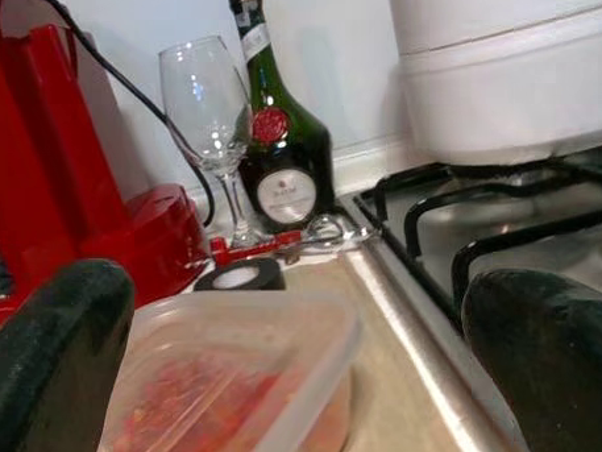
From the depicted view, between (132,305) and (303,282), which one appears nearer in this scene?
(132,305)

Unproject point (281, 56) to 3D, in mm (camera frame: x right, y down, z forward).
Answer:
(-23, -187, 591)

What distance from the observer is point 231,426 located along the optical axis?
0.631ft

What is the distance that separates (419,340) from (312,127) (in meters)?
0.278

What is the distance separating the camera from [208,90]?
47.5 centimetres

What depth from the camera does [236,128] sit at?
49.8 centimetres

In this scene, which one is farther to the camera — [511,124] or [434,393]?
[511,124]

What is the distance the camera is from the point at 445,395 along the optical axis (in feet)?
0.809

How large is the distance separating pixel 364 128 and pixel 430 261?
279 mm

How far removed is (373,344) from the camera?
0.300 metres

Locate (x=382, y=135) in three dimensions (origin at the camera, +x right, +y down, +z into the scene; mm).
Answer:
(92, -104, 620)

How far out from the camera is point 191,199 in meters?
0.574

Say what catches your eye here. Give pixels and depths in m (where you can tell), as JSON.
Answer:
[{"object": "wine glass", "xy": [210, 108]}, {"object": "clear plastic container", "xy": [236, 411]}, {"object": "dark green bottle", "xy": [281, 148], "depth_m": 0.504}]

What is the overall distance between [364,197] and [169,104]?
0.712 ft

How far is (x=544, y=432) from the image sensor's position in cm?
8.2

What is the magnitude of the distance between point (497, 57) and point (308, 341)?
274 millimetres

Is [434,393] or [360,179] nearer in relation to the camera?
[434,393]

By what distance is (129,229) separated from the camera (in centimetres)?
43.7
